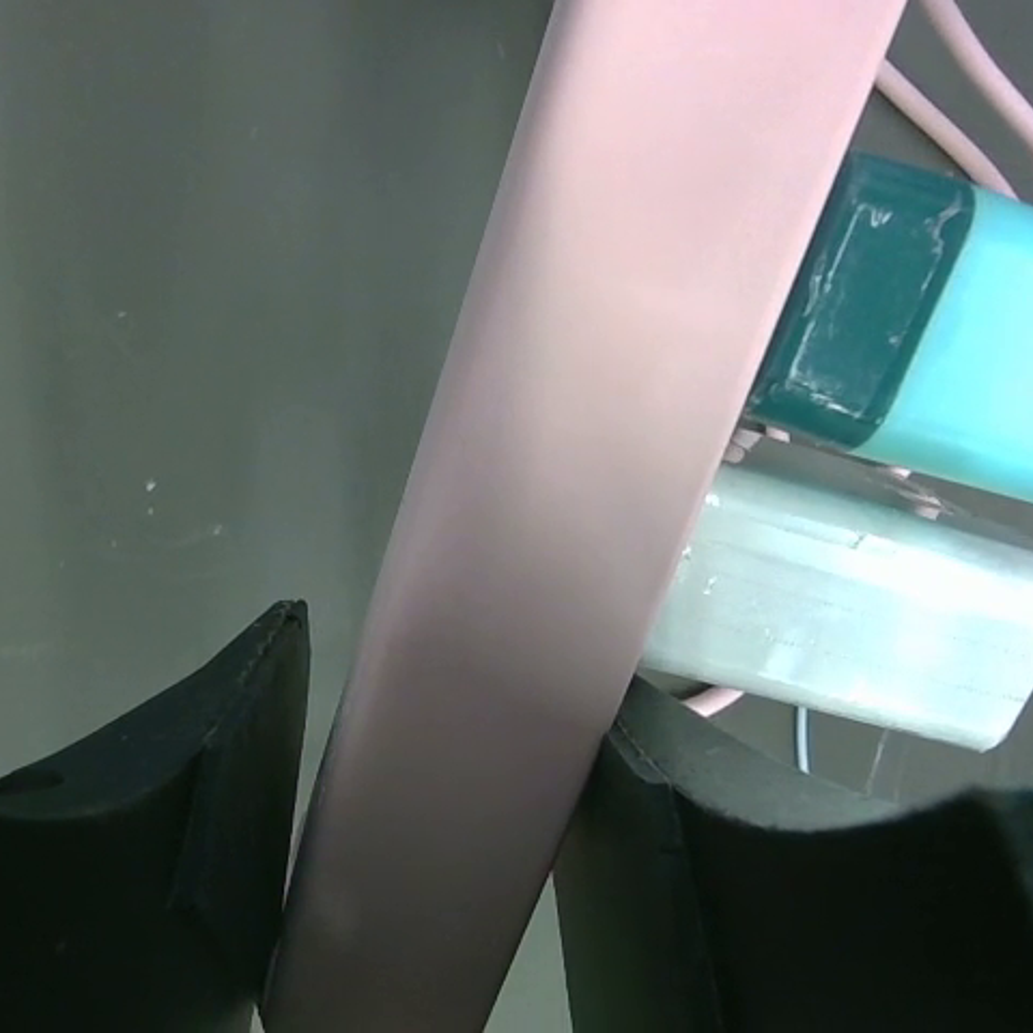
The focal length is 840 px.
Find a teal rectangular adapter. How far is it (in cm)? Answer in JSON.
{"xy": [930, 345], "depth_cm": 8.9}
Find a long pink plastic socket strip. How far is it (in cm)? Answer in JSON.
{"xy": [687, 123], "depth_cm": 7.5}
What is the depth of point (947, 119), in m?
0.292
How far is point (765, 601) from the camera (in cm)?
10.1
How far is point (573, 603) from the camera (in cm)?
8.6
